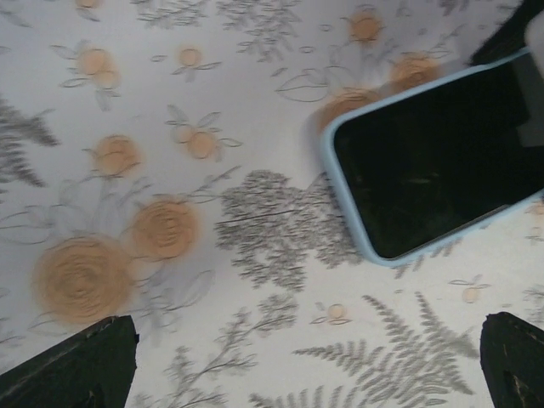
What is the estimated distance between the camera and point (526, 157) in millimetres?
181

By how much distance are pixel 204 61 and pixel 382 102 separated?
88 mm

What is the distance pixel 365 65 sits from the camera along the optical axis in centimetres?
18.5

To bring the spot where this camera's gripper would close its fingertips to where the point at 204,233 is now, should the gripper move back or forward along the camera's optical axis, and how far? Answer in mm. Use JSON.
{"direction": "forward", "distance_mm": 79}

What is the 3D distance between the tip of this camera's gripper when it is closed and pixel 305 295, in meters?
0.083

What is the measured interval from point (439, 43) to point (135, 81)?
6.16 inches

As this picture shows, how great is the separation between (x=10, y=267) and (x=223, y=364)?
0.102 meters

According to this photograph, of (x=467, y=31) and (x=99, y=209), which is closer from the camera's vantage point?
(x=99, y=209)

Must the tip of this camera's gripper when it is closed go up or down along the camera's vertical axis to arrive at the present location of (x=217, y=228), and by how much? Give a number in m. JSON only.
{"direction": "up", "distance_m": 0.023}

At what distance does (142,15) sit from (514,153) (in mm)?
197

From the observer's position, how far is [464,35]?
191mm

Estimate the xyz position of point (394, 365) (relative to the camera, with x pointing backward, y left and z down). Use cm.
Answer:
(-17.9, -6.2, 8.1)

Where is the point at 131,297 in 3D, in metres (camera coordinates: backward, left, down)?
(-0.170, 0.063, 0.042)

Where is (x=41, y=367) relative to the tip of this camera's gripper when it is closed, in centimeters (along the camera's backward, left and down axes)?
(2.6, 5.1, -0.5)

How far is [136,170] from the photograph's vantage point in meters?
0.173

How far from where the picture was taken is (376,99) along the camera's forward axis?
185mm

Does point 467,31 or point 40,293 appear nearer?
point 40,293

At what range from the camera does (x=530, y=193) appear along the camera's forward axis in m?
0.181

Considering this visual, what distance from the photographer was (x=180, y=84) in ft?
0.578

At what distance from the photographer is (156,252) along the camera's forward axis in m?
0.172

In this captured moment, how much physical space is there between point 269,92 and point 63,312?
0.137m

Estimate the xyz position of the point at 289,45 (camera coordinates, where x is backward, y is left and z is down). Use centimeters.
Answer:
(-18.2, -0.9, -7.9)

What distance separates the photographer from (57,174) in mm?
169

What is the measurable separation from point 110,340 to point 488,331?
0.299 ft
